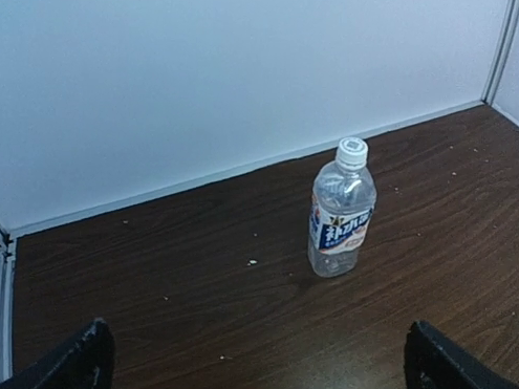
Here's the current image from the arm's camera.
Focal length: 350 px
Suppose a robot must pull the white cap at 352,151, not push it, so it lines up with the image centre. Which side of the white cap at 352,151 should the gripper hold, left or right? -> left
Suppose the bottle at 343,193 were carried across to the other side of the gripper. Would the gripper then be to the right of it, as the camera sees it? -> yes
To centre the white cap at 352,151, which direction would be productive to pan, right or left? -> right
